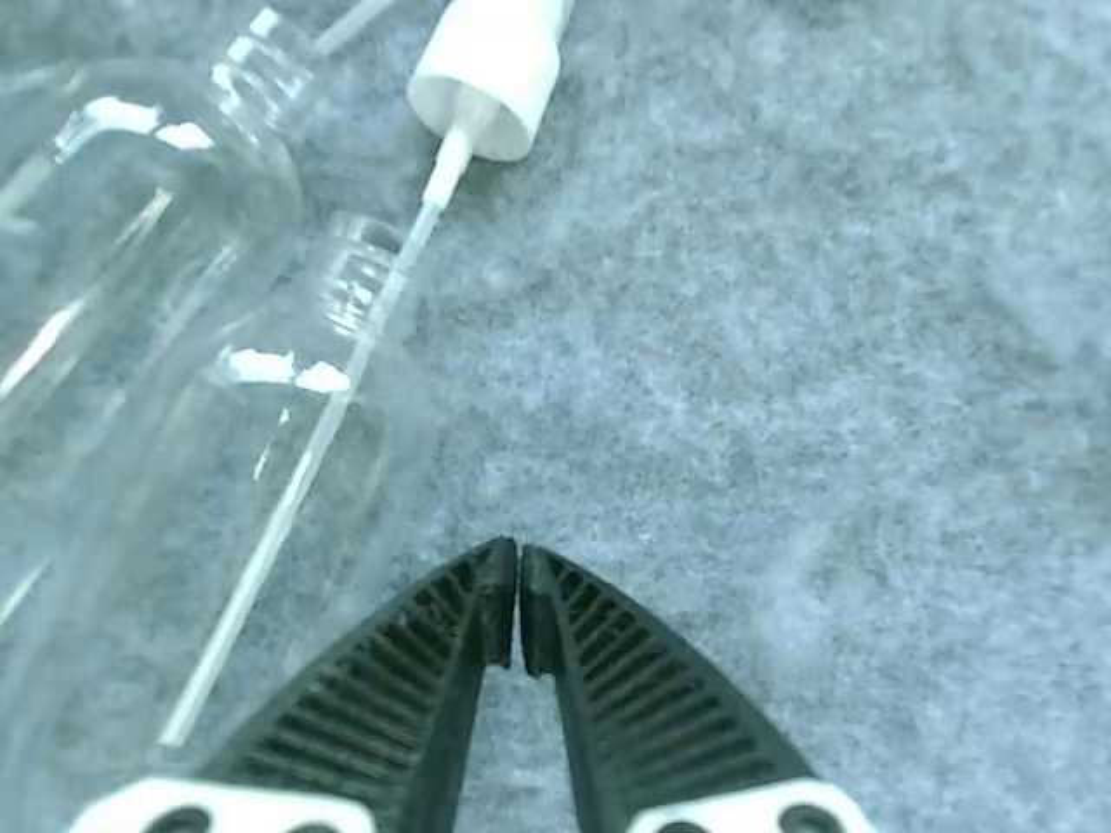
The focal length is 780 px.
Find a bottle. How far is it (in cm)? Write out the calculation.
Pixel: (205, 486)
Edges: (115, 432), (299, 629)
Size in pixels = √((299 − 115)² + (629 − 432)²) = 270 px
Physical size ≈ 4.8 cm
Depth = focal length × physical size / size in pixels = 780 × 4.8 / 270 = 13.9 cm
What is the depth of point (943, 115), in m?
0.145
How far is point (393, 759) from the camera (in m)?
0.082
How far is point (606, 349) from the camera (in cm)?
13.9
